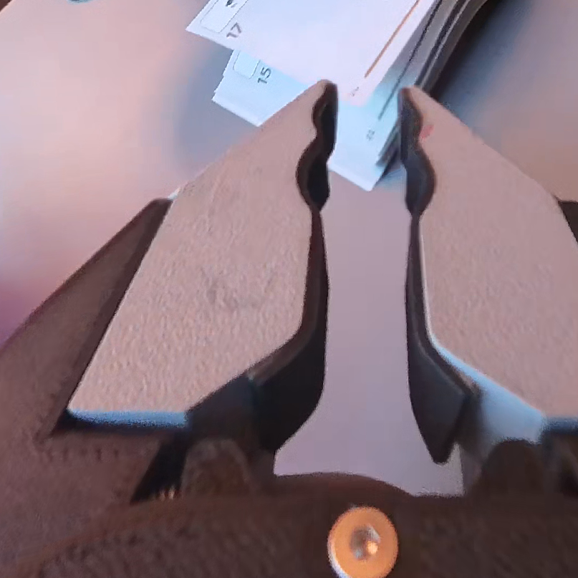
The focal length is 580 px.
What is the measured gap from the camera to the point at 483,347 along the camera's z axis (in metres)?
0.07

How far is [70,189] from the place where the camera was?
281mm

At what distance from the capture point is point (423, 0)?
0.17m

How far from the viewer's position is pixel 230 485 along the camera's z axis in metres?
0.07

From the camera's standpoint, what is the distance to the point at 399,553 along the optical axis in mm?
56

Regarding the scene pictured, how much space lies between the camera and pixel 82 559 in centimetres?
5.9

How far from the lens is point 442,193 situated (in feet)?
0.30
